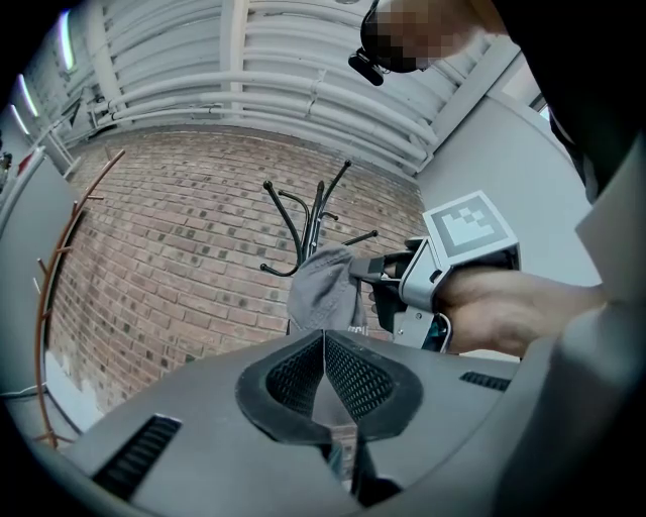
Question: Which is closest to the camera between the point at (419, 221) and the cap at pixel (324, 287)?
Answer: Closer: the cap at pixel (324, 287)

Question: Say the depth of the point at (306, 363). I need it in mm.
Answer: The depth is 82 millimetres.

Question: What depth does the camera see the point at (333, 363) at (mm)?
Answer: That's 91 millimetres.

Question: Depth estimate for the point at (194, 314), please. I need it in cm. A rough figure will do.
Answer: Maybe 48 centimetres.

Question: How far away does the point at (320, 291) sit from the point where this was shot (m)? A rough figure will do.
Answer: Approximately 0.20 metres.

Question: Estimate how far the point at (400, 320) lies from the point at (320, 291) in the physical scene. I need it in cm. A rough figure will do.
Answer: ~10 centimetres

